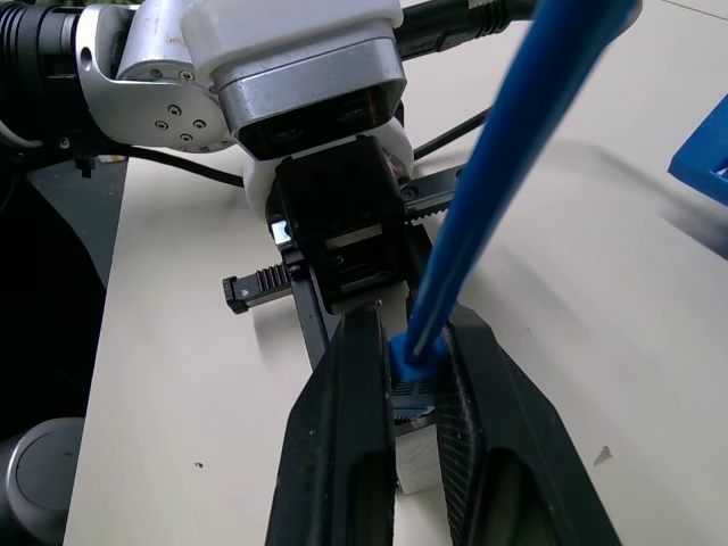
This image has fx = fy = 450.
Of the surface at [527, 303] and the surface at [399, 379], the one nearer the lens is the surface at [399, 379].
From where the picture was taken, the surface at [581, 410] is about 14.2cm away.
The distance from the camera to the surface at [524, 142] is 4.3cm.
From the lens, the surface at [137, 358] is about 18.8cm away.
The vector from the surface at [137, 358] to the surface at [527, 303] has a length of 16.1cm.
